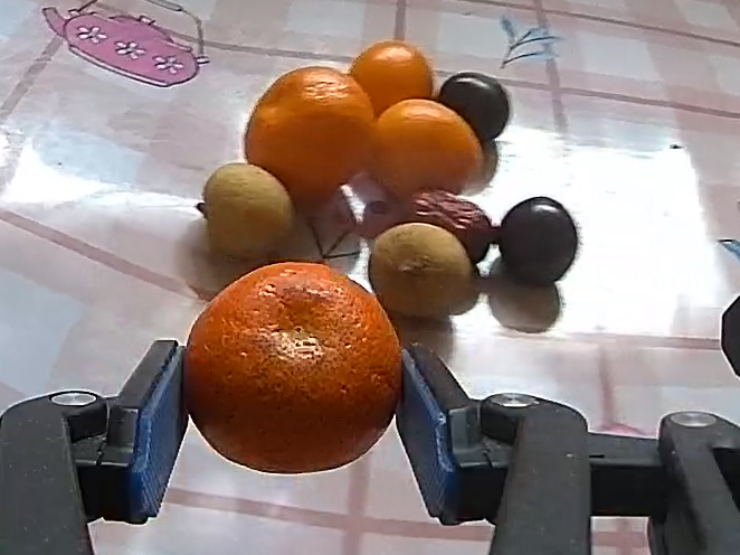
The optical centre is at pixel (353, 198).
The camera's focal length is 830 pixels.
Q1. Provide the 3D position vector of the mandarin in the camera's frame, axes x forward, y left, z up, in meters.
A1. (0.119, 0.002, -0.029)

